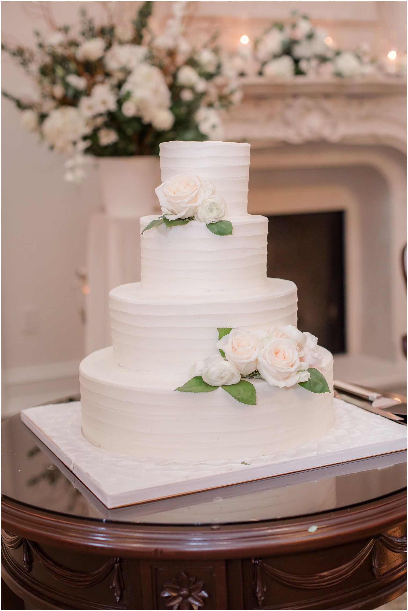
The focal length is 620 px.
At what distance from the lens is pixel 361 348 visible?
489cm

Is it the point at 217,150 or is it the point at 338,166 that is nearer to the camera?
the point at 217,150

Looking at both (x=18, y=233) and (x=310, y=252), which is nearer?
(x=18, y=233)

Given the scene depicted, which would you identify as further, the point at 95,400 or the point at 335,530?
the point at 95,400

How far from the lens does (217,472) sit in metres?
1.27

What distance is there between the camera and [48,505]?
3.94 feet

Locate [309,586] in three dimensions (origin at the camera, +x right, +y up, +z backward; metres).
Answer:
(0.19, -0.51, -1.12)

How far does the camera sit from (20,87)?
3.53 m

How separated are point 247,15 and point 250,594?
11.7ft

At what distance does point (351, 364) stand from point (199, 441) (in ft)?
11.6

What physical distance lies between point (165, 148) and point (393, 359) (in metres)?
3.54

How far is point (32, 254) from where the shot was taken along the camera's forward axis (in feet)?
12.2

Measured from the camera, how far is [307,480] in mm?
1280

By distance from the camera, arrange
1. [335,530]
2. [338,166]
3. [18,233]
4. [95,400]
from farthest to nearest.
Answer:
1. [338,166]
2. [18,233]
3. [95,400]
4. [335,530]

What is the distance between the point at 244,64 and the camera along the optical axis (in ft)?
11.9

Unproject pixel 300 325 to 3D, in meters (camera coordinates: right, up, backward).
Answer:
(0.71, -0.15, -4.57)

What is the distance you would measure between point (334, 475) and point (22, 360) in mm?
2835

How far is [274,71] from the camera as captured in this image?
355 centimetres

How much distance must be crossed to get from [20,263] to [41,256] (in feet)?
0.42

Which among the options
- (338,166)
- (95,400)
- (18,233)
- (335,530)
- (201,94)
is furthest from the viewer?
(338,166)

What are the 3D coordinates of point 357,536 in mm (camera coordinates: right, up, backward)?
(273, -412, -1112)

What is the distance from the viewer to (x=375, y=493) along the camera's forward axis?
120 cm

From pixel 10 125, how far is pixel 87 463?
275 centimetres
